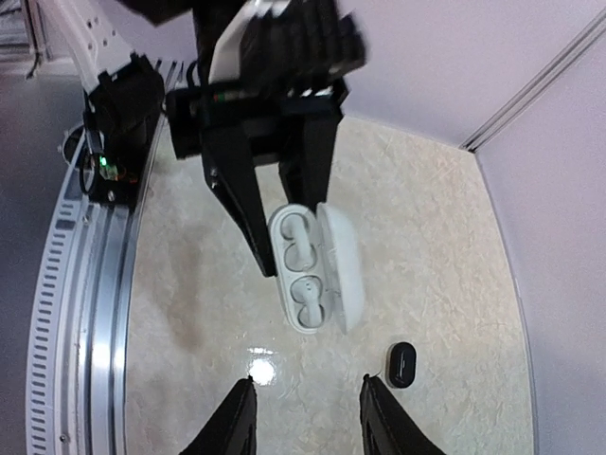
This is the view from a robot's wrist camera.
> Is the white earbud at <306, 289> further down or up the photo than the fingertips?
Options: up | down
up
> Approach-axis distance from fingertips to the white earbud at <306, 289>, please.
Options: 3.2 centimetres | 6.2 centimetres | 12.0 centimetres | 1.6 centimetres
6.2 centimetres
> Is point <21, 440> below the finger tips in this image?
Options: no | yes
yes
